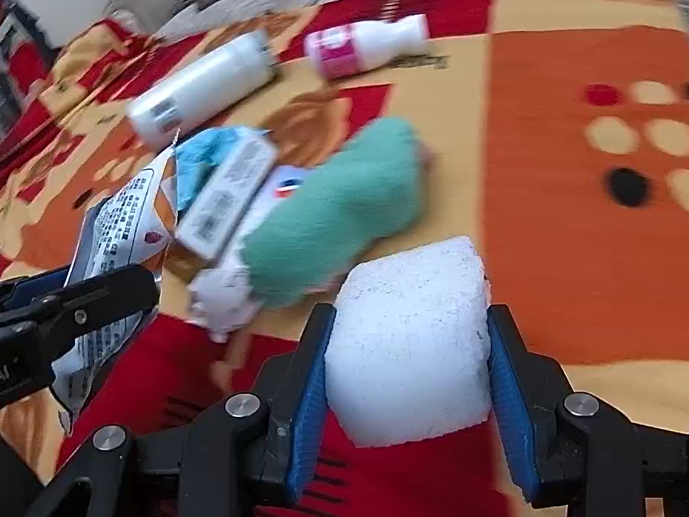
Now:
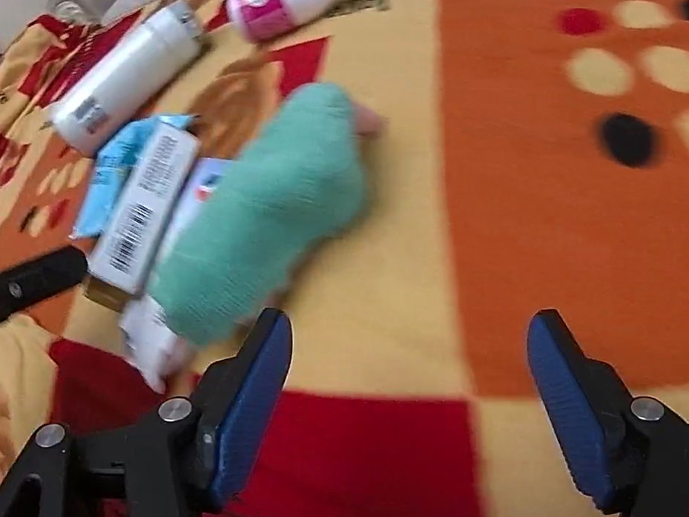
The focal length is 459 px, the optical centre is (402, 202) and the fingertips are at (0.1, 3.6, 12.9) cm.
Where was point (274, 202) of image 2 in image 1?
[355, 199]
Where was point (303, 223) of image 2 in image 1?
[371, 220]
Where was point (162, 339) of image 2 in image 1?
[234, 297]
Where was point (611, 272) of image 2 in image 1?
[604, 284]
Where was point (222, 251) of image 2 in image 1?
[305, 230]
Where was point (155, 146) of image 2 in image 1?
[242, 147]
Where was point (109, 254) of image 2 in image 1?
[194, 227]
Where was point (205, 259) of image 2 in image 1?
[288, 234]
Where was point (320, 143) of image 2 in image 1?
[396, 160]
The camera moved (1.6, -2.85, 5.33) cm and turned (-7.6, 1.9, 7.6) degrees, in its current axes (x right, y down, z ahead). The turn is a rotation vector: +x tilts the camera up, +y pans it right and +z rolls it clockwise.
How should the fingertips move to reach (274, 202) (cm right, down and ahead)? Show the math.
Match in image 1: (355, 199)
Lens distortion: small
Without the rotation = (355, 199) rotated by (7.6, -1.9, -7.6) degrees = (335, 145)
Parallax in x = 335 − 274 = 61 px
Pixels from centre = 335 − 402 = -67 px
Depth = (focal length × move right − pixels from centre × move ahead) ÷ parallax = (459 × 1.6 − (-67) × 5.33) ÷ 61 = (734.4 − (-357.11)) ÷ 61 = 1091.51 ÷ 61 = 17.9 cm
Right of the camera = (x − centre x) × depth ÷ focal length = (274 − 402) × 17.9 ÷ 459 = -5.0 cm
Down from the camera = (y − centre y) × depth ÷ focal length = (202 − 202) × 17.9 ÷ 459 = 0.0 cm
Offset = (right, down, depth) − fingertips = (-5.0, 0.0, 17.9) − (0.1, 3.6, 12.9) = (-5.1, -3.6, 5.0) cm
Between the fingers? no
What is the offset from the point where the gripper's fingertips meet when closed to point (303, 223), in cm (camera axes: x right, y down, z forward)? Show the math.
Match in image 1: (371, 220)
Lens distortion: small
Without the rotation = (371, 220) rotated by (7.6, -1.9, -7.6) degrees = (354, 164)
Parallax in y = 164 − 223 = -59 px
Pixels from centre = 164 − 202 = -38 px
Depth = (focal length × move down − pixels from centre × move ahead) ÷ parallax = (459 × (-2.85) − (-38) × 5.33) ÷ (-59) = (-1308.15 − (-202.54)) ÷ (-59) = -1105.61 ÷ (-59) = 18.7 cm
Right of the camera = (x − centre x) × depth ÷ focal length = (303 − 402) × 18.7 ÷ 459 = -4.0 cm
Down from the camera = (y − centre y) × depth ÷ focal length = (223 − 202) × 18.7 ÷ 459 = 0.9 cm
Offset = (right, down, depth) − fingertips = (-4.0, 0.9, 18.7) − (0.1, 3.6, 12.9) = (-4.1, -2.7, 5.8) cm
Between the fingers? no
